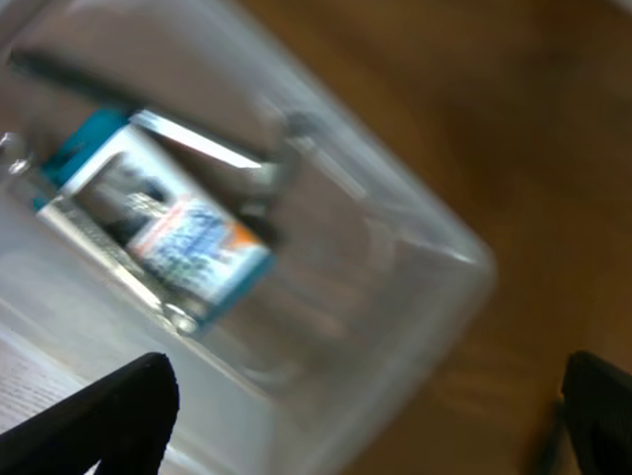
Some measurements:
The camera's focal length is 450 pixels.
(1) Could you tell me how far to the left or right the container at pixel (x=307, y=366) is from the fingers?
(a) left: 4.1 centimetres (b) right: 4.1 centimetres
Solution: a
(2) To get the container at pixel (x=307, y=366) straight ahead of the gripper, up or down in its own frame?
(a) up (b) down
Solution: b
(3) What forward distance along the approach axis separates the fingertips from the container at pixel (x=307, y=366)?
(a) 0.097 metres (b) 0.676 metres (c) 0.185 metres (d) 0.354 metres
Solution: c
